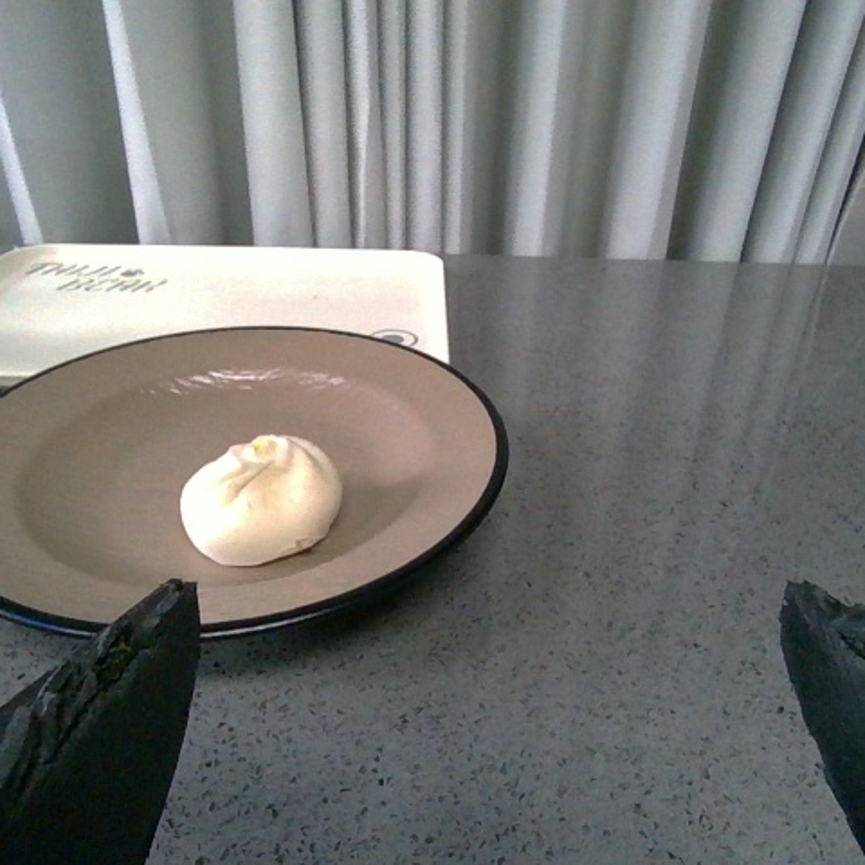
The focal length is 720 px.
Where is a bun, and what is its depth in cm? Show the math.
Position in the image: (262, 498)
Endpoints: (185, 526), (339, 475)
Size in pixels = √((339 - 185)² + (526 - 475)²) = 162 px
Real size ≈ 5.9 cm
Distance from the camera = focal length × real size / size in pixels = 720 × 5.9 / 162 = 26.2 cm
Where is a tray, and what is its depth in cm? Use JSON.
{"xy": [200, 291], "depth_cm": 58.8}
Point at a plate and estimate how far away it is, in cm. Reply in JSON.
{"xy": [56, 487], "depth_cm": 29.1}
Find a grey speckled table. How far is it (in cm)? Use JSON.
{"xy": [705, 469], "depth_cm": 37.0}
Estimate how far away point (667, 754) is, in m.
0.223
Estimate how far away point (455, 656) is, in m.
0.257
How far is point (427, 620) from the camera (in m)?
0.271
